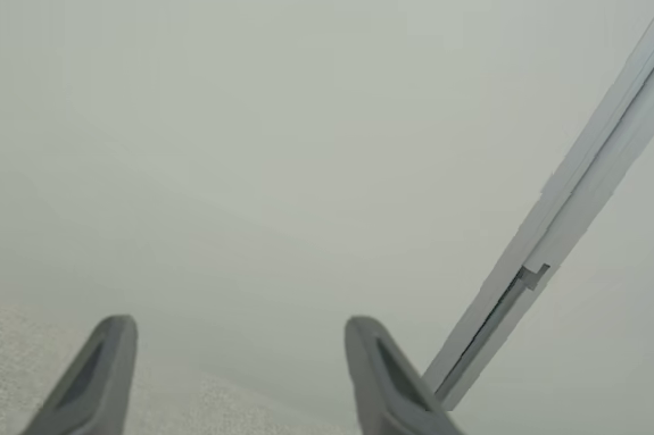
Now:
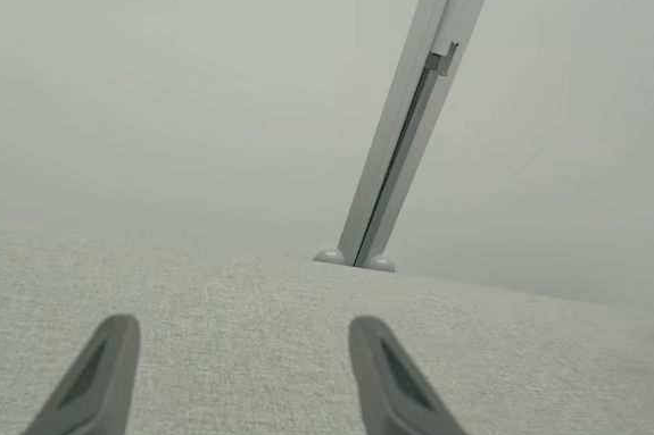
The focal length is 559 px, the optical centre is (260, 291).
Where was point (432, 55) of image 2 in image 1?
[524, 268]
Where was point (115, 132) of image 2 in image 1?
[228, 269]
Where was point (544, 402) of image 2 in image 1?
out of view
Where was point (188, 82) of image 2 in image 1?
[303, 245]
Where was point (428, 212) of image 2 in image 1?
[490, 404]
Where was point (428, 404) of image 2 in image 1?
on the gripper
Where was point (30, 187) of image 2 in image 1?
[140, 296]
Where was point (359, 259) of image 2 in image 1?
hidden
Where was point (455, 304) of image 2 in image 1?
out of view
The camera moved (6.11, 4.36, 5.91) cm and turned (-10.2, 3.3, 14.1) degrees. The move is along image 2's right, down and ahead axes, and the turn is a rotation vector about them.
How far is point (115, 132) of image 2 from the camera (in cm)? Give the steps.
Same point in image 1: (228, 269)
Lens distortion: small
Without the rotation = (228, 269) rotated by (10.2, -3.3, -14.1) degrees = (178, 181)
Disparity in x = 178 − 115 = 63 px
Pixels from centre = 178 − 260 = -82 px
Depth = (focal length × move right − pixels from centre × move ahead) ÷ disparity = (559 × 6.11 − (-82) × 5.91) ÷ 63 = (3415.49 − (-484.62)) ÷ 63 = 3900.11 ÷ 63 = 61.9 cm
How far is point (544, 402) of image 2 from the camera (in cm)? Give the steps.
Same point in image 1: out of view, so can't triangulate
Depth ≈ 28.7 cm
